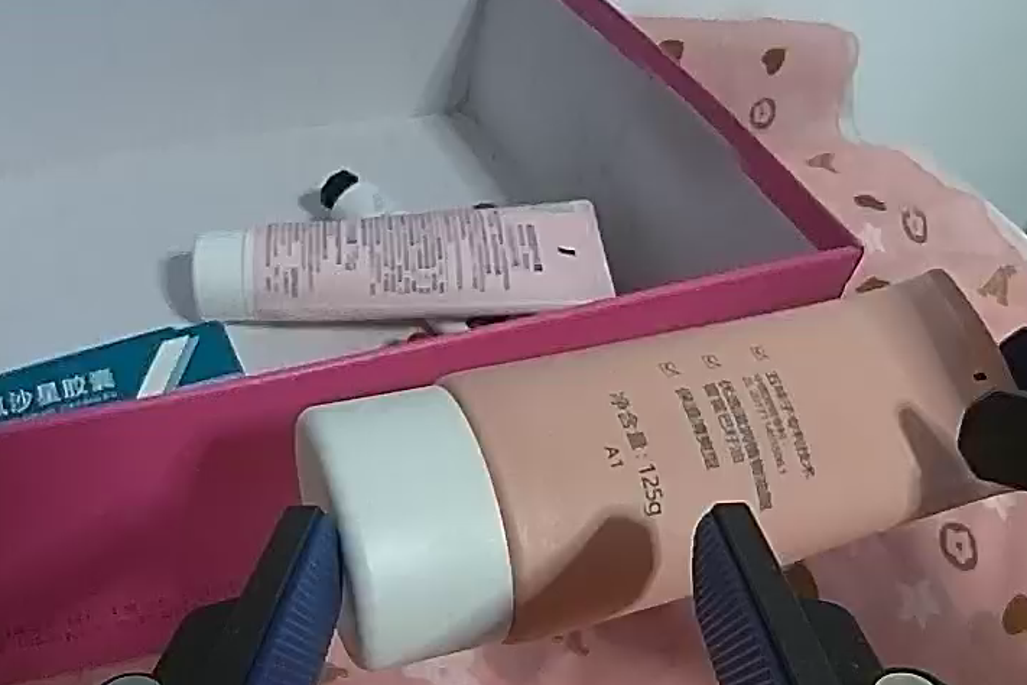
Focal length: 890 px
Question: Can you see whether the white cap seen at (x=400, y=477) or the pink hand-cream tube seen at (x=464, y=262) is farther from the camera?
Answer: The pink hand-cream tube

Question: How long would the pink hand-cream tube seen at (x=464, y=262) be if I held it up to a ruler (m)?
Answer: 0.145 metres

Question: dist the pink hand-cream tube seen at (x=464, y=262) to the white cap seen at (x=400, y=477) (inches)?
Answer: 7.4 inches

